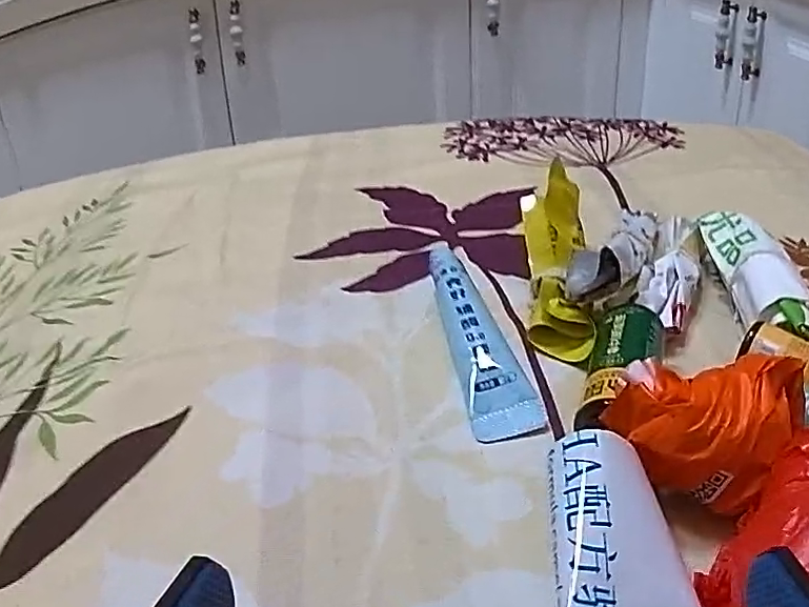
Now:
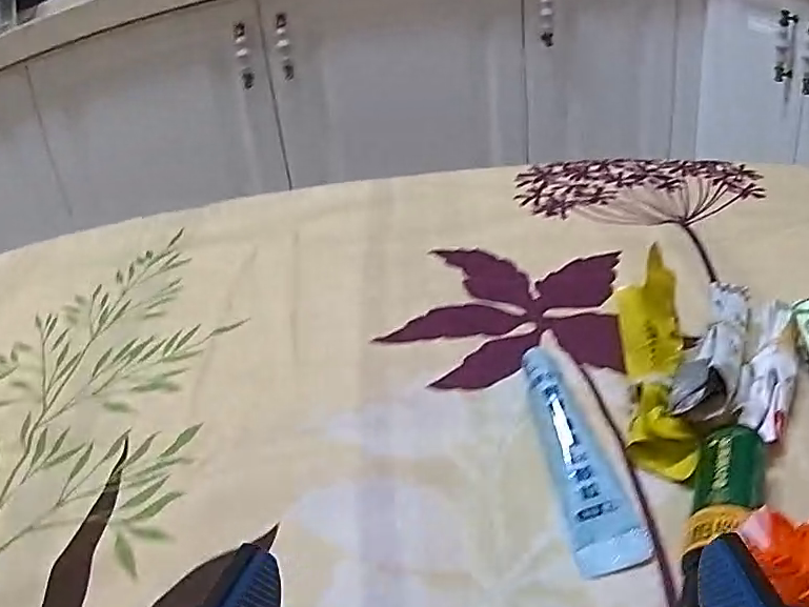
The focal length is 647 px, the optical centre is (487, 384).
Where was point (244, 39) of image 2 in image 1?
[198, 25]
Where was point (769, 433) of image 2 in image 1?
[668, 320]
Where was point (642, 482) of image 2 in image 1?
[540, 362]
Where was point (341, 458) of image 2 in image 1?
[256, 349]
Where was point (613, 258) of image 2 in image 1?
[529, 191]
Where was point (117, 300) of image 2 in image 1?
[62, 239]
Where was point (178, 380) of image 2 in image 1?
[112, 296]
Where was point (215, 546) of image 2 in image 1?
[130, 425]
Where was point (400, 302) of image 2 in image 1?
[324, 228]
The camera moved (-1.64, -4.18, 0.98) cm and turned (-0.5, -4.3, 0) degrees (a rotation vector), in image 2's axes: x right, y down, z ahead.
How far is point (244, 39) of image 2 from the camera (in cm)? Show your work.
In image 1: (198, 25)
Lens distortion: too large to triangulate
Depth by eye ≈ 88.5 cm
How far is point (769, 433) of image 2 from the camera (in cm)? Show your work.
In image 1: (668, 320)
Lens distortion: too large to triangulate
Depth by eye ≈ 20.8 cm
